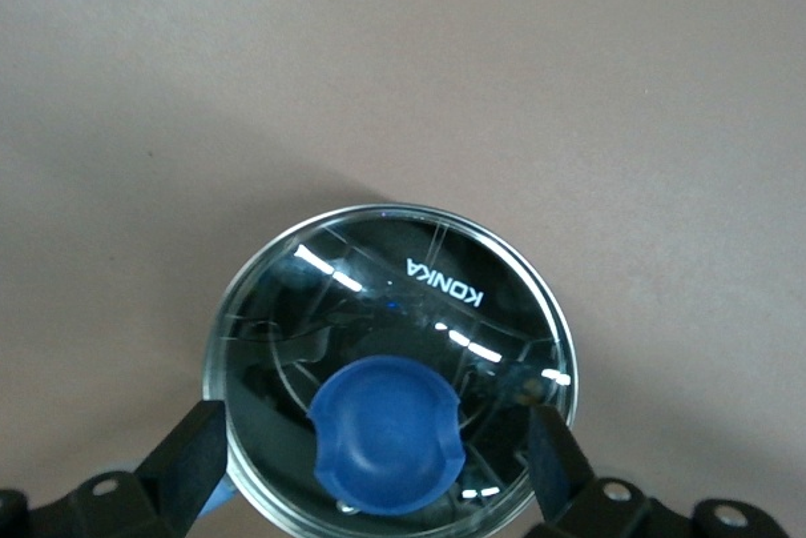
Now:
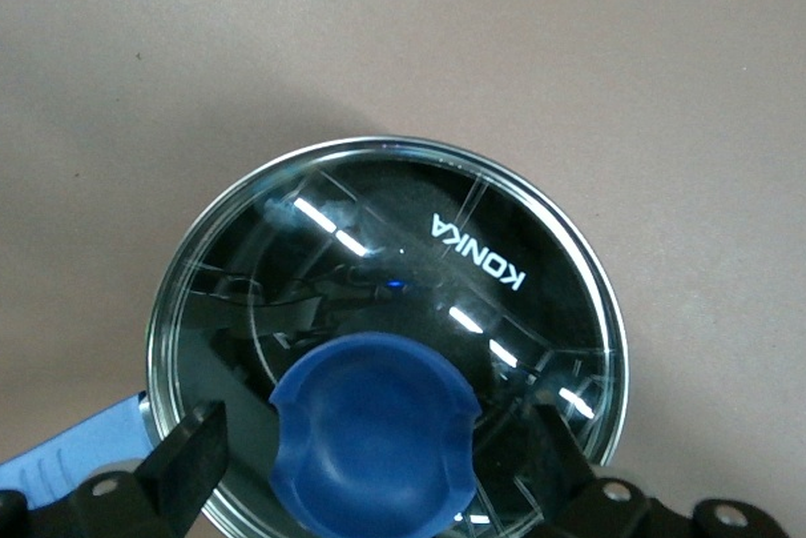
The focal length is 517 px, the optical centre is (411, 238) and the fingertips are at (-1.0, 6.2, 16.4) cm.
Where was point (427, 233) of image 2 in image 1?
[405, 272]
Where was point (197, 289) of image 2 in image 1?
[230, 336]
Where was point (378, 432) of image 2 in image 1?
[390, 428]
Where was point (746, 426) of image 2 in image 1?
[697, 381]
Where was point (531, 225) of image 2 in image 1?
[484, 256]
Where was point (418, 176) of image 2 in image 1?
[395, 231]
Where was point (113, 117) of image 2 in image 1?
[135, 206]
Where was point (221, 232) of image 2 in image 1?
[251, 294]
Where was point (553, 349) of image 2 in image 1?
[531, 340]
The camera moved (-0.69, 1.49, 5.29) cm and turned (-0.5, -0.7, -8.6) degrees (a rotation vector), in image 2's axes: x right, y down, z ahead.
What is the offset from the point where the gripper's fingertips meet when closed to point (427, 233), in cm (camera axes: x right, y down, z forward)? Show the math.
Same point in image 1: (405, 272)
Lens distortion: small
With the camera's turn undone = (405, 272) rotated by (0.5, 0.7, 8.6) degrees = (407, 267)
Disparity in y = 267 - 233 = 34 px
Pixels from centre = 267 - 238 = 29 px
Depth = (focal length * move down - pixels from centre * move ahead) / disparity = (517 * 1.49 - 29 * 5.29) / 34 = (770.33 - 153.41) / 34 = 616.92 / 34 = 18.1 cm
Right of the camera = (x - centre x) * depth / focal length = (427 - 411) * 18.1 / 517 = 0.6 cm
Down from the camera = (y - centre y) * depth / focal length = (233 - 238) * 18.1 / 517 = -0.2 cm
Offset = (right, down, depth) - fingertips = (0.6, -0.2, 18.1) - (-1.0, 6.2, 16.4) = (1.6, -6.4, 1.7) cm
Between the fingers? no
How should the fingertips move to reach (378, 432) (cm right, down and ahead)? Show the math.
Same point in image 1: (390, 428)
Lens distortion: small, but the shift is too small to rely on once the turn is undone
Estimated depth ≈ 14.2 cm
Right of the camera = (x - centre x) * depth / focal length = (378 - 411) * 14.2 / 517 = -0.9 cm
Down from the camera = (y - centre y) * depth / focal length = (432 - 238) * 14.2 / 517 = 5.3 cm
Offset = (right, down, depth) - fingertips = (-0.9, 5.3, 14.2) - (-1.0, 6.2, 16.4) = (0.1, -0.9, -2.2) cm
Between the fingers? maybe
